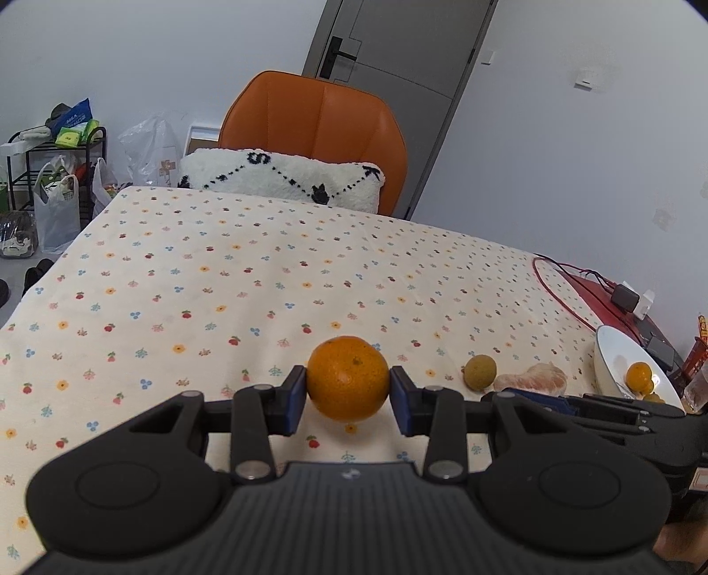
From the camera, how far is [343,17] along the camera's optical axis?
1188 mm

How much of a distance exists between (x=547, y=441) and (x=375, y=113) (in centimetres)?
86.7

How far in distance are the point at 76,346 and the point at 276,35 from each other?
5.469ft

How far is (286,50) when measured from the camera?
1.257 m

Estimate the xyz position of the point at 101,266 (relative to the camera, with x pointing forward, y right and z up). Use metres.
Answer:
(0.207, -0.199, 0.023)

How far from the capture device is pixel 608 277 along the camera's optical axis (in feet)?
2.659

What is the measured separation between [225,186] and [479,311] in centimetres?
50.6

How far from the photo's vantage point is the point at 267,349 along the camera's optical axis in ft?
0.673

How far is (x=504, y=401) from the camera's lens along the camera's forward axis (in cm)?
9.1

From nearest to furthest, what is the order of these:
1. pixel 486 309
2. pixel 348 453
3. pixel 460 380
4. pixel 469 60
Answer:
pixel 348 453, pixel 460 380, pixel 486 309, pixel 469 60

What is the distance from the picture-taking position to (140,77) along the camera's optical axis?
1.116m

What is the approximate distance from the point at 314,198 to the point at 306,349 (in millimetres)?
550

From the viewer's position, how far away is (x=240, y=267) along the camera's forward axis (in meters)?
0.264

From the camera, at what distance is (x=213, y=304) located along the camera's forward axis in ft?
0.723

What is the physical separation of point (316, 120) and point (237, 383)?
29.76 inches

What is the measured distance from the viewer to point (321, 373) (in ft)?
0.446

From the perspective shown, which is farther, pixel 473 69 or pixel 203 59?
pixel 473 69

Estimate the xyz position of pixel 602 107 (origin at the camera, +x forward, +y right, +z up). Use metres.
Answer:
(0.769, 0.903, 0.675)

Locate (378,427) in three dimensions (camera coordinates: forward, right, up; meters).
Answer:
(0.184, 0.016, -0.078)

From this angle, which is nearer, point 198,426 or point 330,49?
point 198,426

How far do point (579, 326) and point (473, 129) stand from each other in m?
1.455

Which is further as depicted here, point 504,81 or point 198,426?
point 504,81

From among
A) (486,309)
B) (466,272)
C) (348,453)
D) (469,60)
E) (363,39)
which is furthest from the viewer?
(469,60)
